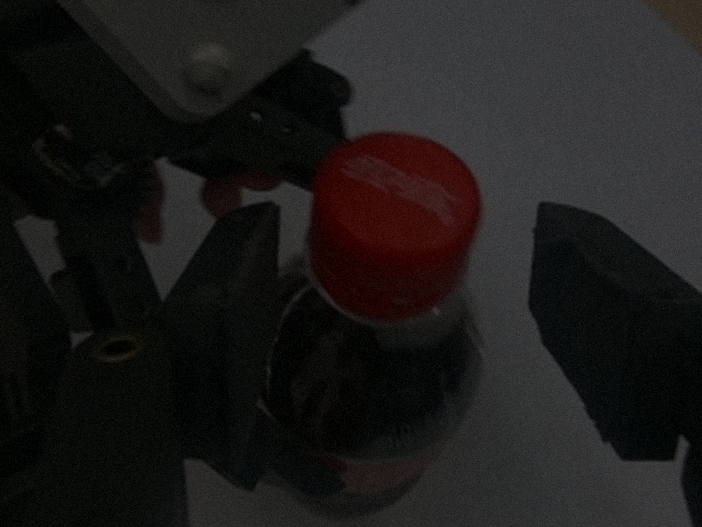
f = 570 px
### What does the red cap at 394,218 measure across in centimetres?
approximately 2.4 centimeters

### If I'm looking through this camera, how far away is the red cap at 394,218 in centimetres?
approximately 8.3 centimeters

